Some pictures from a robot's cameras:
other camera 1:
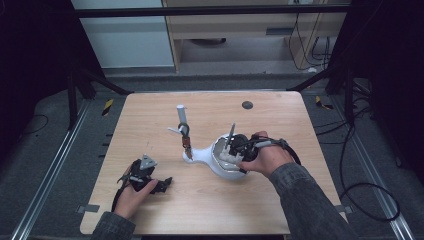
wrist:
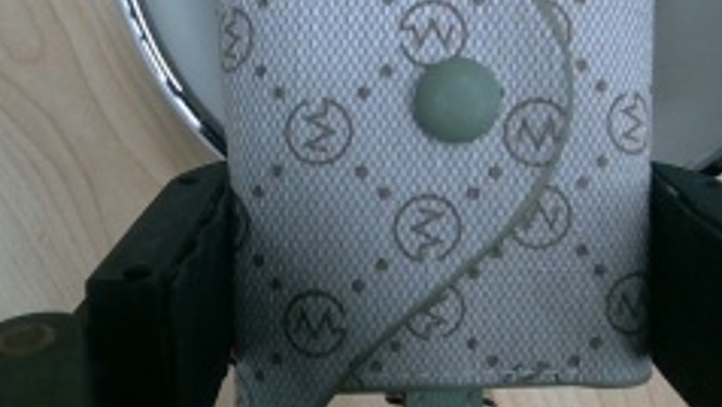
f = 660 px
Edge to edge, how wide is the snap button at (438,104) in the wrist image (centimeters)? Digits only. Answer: 1.1
